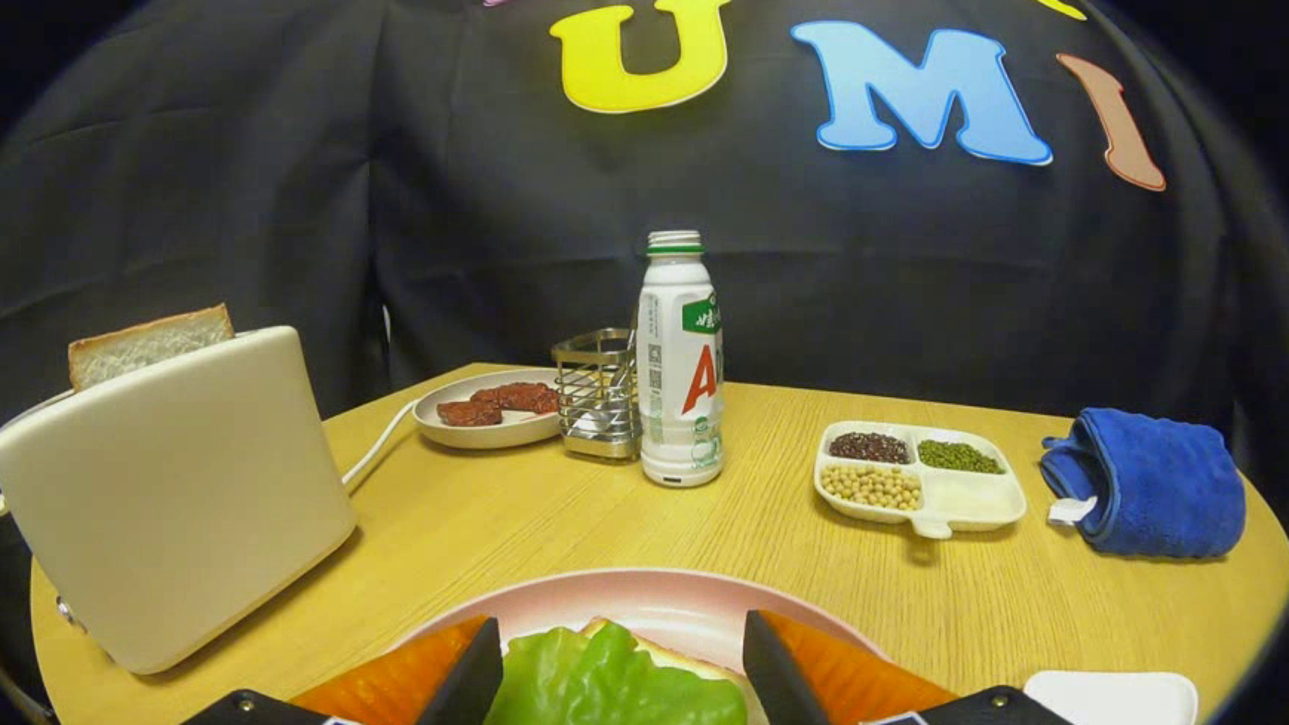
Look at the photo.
In this photo, of the white bottle and the glossy pink plate, the one closer to the camera is the glossy pink plate.
The real width of the white bottle is roughly 6cm.
